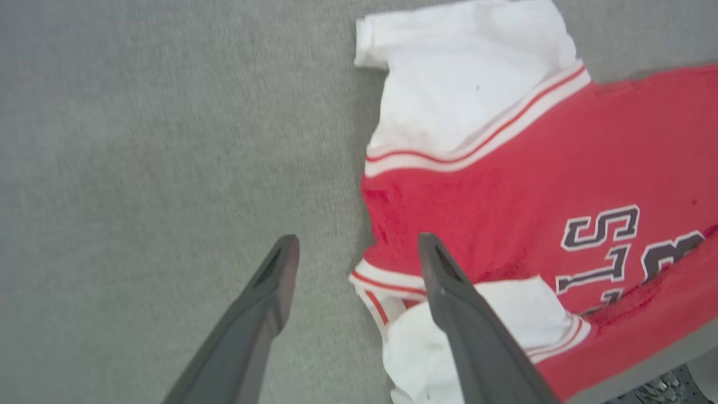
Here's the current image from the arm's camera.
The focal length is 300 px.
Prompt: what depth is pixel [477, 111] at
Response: 17.8 cm

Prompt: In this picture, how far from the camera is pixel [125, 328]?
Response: 17.6 cm

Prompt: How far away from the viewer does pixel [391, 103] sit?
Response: 16.4 cm

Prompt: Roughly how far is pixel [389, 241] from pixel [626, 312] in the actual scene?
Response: 19.0 cm

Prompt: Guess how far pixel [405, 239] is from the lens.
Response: 18.1 cm

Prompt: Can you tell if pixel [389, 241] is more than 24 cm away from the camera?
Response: no

